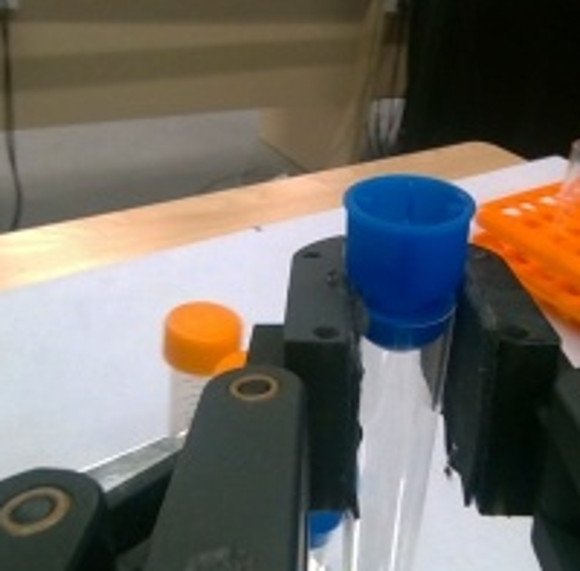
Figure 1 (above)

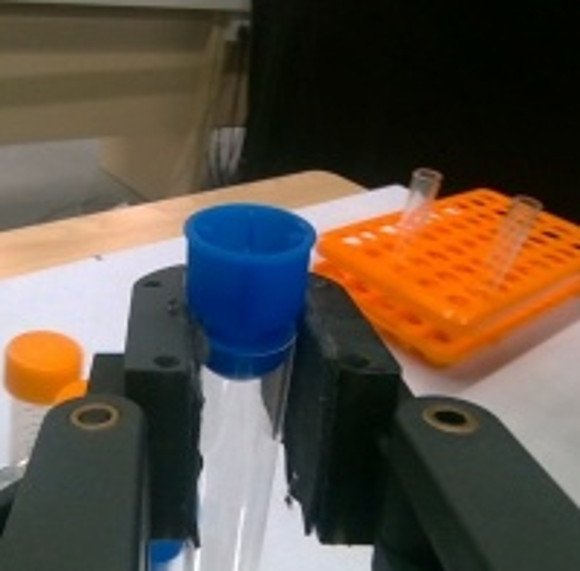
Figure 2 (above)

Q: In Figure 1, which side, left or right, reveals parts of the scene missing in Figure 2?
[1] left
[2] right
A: 1
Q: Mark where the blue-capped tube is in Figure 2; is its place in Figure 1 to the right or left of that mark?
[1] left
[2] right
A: 2
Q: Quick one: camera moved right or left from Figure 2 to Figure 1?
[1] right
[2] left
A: 2
